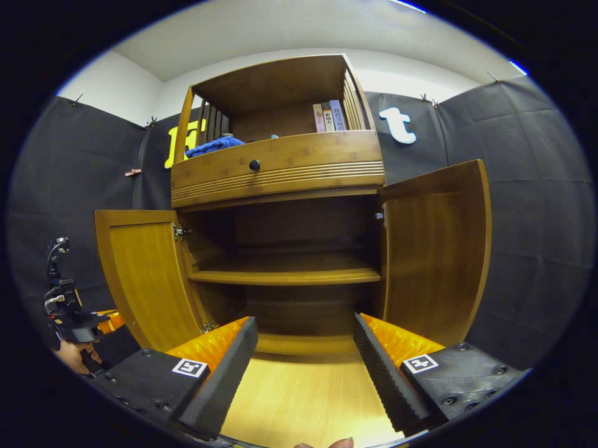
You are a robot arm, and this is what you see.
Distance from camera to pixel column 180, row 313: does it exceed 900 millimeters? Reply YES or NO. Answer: NO
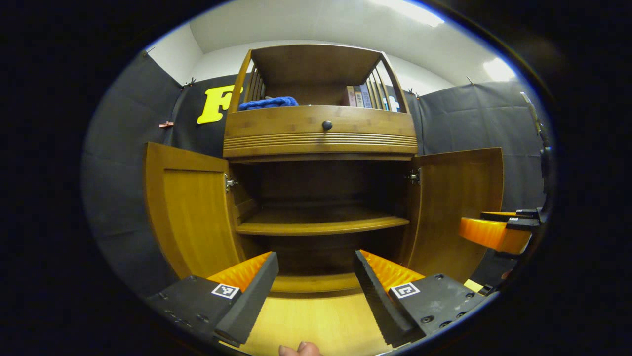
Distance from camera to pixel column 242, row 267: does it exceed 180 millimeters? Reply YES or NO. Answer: NO
